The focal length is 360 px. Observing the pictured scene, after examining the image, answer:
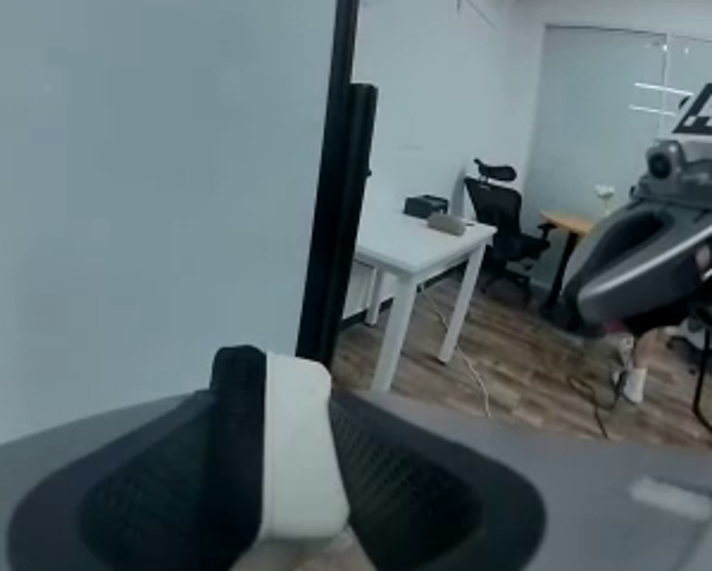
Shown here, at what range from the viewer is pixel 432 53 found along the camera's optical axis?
1.898m

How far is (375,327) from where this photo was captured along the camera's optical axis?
227.0 centimetres

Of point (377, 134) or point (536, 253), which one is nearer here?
point (377, 134)

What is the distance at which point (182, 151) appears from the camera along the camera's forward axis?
0.485ft

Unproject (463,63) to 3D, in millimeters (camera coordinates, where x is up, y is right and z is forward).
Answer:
(1483, 810, 2224)

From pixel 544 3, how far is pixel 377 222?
300.5 centimetres

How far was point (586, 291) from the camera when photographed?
204 mm

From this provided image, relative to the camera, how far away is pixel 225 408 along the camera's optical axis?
0.099m

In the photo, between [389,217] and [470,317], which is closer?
[389,217]

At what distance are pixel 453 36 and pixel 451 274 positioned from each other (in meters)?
1.852

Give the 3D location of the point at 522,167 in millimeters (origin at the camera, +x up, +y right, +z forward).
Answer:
(1059, 1628, 3316)

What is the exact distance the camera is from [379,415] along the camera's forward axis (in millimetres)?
92

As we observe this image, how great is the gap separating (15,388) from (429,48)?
233.8cm

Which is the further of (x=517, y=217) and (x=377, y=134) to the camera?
(x=517, y=217)

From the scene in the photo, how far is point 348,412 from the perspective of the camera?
9.7 cm

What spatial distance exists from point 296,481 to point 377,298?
2.159 meters

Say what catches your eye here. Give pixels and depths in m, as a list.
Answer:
- eraser (291,446): 0.099 m

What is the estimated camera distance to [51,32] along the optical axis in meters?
0.079
